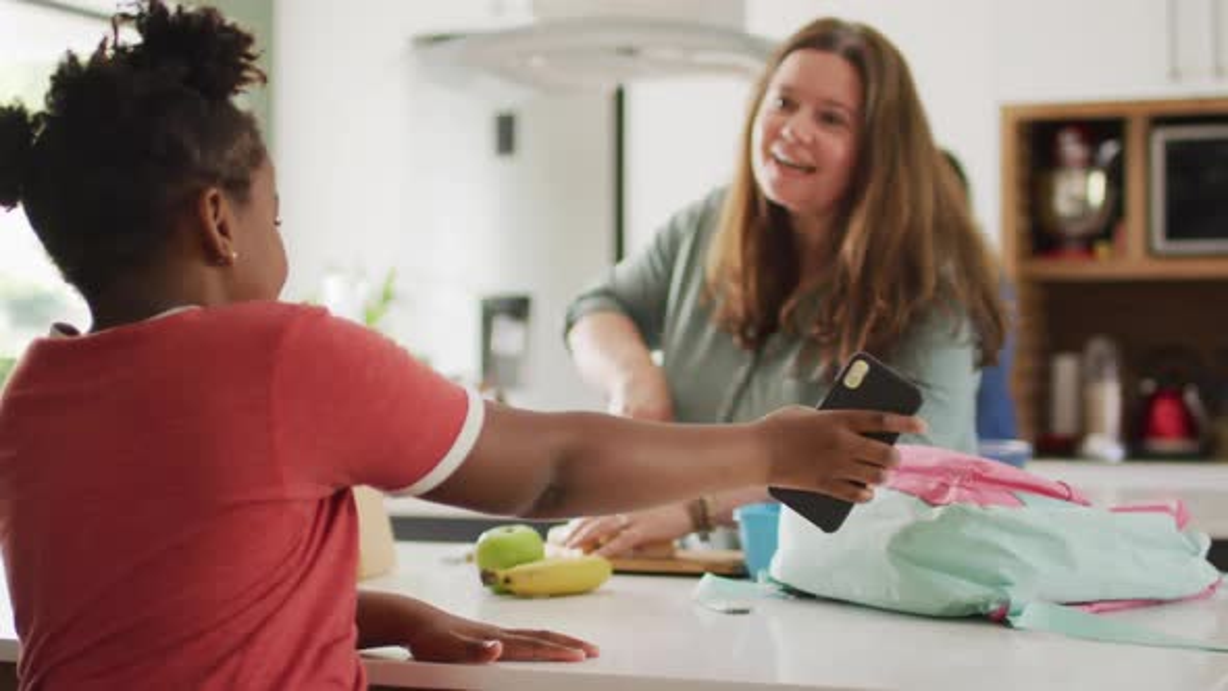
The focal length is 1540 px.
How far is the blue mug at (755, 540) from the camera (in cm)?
161.1
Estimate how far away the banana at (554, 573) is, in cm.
152.1
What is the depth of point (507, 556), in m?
1.54
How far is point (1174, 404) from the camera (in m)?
3.85
